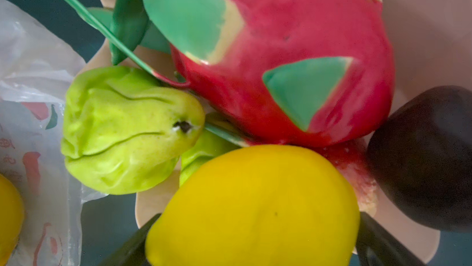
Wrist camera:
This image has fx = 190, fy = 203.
Estimate how far the dark brown fruit at (446, 156) sits to the left or right of the gripper tips. Report lengths in mm.
Answer:
72 to the right
Verify: TCP axis passes within 30 mm of the dragon fruit at (289, 46).
Answer:
no
Looking down the gripper's axis, how far ahead of the tips is the plate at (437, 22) in mm? Number only.
Answer:
59
